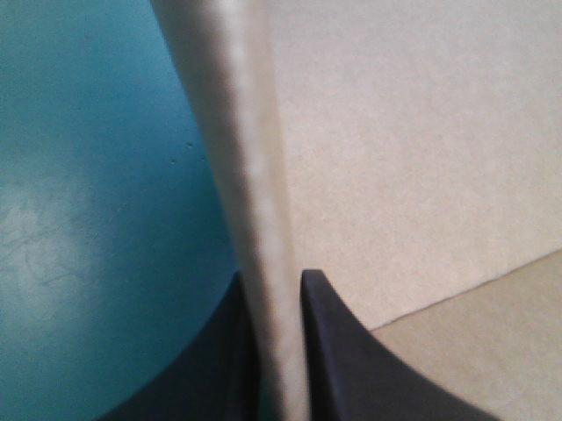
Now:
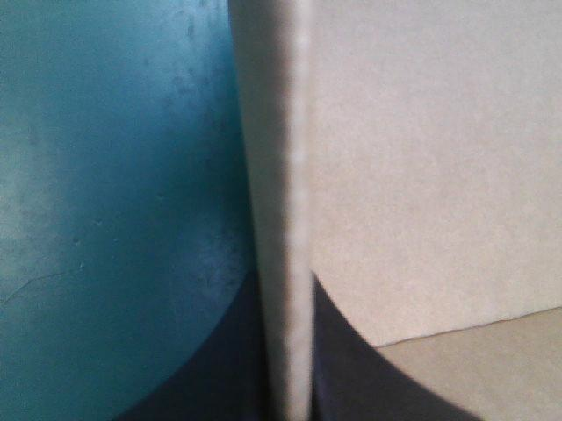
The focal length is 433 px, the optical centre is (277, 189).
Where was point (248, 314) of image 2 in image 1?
on the gripper
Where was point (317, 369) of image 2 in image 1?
on the gripper
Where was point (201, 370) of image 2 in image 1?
on the gripper
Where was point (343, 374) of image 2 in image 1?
on the gripper
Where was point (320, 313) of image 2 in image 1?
on the gripper
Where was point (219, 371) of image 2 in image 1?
on the gripper
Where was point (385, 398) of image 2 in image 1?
on the gripper
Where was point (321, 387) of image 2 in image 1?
on the gripper
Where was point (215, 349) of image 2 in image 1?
on the gripper
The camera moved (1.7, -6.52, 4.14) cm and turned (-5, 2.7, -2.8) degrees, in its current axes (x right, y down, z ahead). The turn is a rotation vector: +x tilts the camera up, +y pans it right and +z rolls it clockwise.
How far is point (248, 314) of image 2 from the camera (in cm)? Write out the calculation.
Same point in image 1: it moves with the camera, so can't triangulate
Estimated depth ≈ 9.1 cm
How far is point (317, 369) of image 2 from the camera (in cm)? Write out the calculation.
Same point in image 1: it moves with the camera, so can't triangulate
Estimated depth ≈ 7.2 cm
